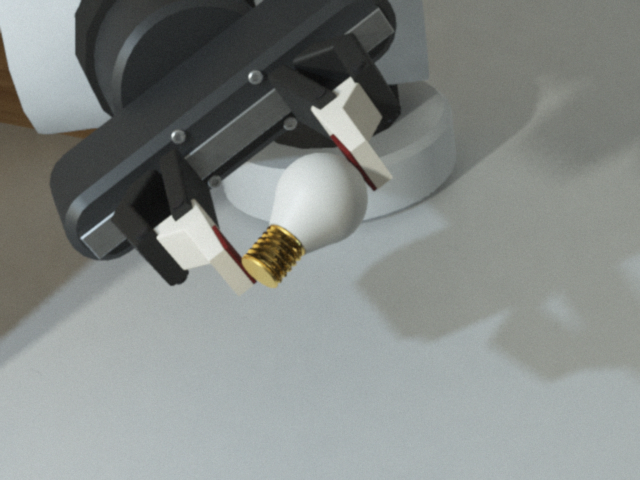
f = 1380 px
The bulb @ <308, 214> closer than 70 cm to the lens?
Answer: yes
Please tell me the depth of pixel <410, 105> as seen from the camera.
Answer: 76 cm
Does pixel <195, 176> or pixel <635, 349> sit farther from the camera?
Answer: pixel <635, 349>
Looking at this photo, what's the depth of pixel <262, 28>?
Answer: 50 cm
